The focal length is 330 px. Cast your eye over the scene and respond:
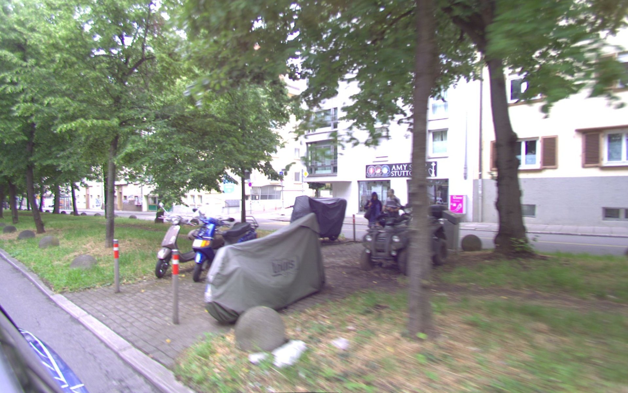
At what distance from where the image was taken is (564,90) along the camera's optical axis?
9.92ft

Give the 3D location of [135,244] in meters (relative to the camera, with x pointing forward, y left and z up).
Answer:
(9.26, 4.93, -1.36)

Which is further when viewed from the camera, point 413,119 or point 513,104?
point 513,104

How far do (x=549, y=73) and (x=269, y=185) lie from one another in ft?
110

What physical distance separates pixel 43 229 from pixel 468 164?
19.8 metres

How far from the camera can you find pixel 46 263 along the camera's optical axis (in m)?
7.21

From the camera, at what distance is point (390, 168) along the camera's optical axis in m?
19.5

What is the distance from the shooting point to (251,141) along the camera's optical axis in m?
12.8

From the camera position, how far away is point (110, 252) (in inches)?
318

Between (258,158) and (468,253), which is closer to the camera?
(468,253)

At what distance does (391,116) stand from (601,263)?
4259 millimetres

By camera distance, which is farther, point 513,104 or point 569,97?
point 513,104

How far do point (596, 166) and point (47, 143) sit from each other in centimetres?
2162

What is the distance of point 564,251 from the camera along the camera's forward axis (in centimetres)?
632

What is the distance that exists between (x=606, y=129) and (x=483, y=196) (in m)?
5.19

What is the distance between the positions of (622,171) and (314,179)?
1517 centimetres

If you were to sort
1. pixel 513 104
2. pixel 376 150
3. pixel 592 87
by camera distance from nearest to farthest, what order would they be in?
pixel 592 87 → pixel 513 104 → pixel 376 150

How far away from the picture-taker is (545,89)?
116 inches

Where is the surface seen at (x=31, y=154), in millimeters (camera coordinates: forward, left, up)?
(13063, 11112, 1580)

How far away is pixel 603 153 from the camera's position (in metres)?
13.2

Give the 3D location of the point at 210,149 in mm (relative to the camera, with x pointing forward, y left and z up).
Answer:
(8673, 2629, 1183)

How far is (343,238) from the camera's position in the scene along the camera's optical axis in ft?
35.3

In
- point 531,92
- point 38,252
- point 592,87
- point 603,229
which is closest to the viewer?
point 592,87
